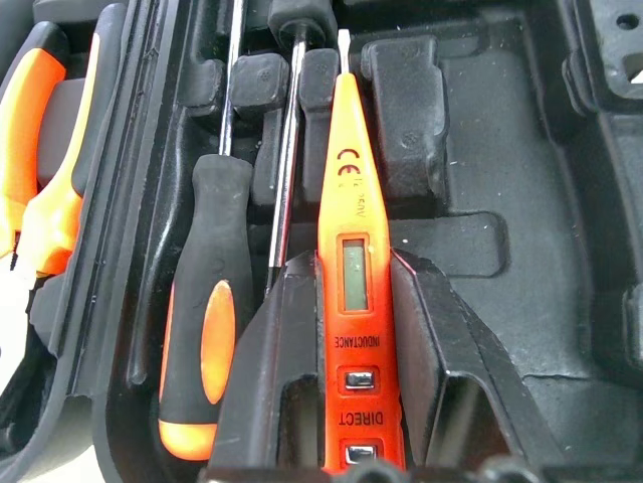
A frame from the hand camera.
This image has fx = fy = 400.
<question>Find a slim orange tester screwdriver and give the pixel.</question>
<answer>354,262</answer>
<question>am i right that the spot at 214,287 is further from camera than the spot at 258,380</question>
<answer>yep</answer>
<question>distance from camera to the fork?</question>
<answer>No fork in view, so I can't say.</answer>
